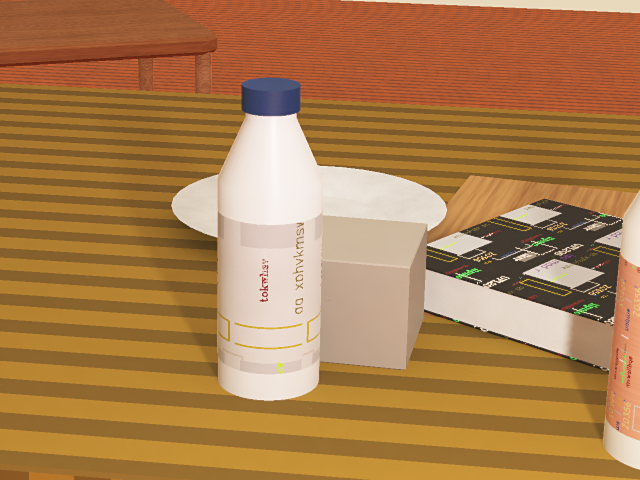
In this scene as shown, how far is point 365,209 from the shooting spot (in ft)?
3.536

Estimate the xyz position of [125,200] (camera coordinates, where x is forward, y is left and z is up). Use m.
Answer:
(1.106, 0.144, 0.029)

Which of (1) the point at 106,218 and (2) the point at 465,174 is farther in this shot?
(2) the point at 465,174

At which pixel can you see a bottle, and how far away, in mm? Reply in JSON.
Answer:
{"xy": [269, 250], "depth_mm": 757}

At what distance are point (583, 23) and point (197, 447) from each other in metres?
4.525

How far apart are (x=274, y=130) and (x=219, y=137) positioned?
1.745ft

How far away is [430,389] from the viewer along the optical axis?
0.802m

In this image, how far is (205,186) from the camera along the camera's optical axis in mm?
1092

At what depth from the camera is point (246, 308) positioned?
77.0 centimetres

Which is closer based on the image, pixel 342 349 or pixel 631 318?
pixel 631 318

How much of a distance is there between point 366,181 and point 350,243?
28.3 centimetres

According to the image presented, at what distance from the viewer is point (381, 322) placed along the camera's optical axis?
0.818 m

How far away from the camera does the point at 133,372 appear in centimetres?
81.5

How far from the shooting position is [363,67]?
4.359 m

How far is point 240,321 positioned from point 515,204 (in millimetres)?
390

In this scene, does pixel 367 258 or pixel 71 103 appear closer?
pixel 367 258

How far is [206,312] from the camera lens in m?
0.900

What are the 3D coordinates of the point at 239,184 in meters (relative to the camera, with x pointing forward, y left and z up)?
(0.752, 0.041, 0.028)
